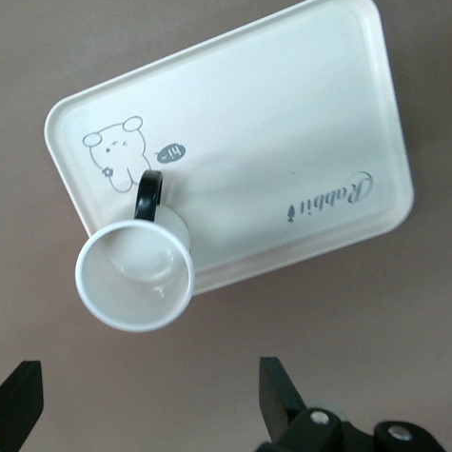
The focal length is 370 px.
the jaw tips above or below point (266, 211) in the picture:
below
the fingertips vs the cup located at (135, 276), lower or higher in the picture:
lower
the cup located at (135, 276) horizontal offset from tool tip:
3.2 centimeters to the left
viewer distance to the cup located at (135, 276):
38.6 centimeters
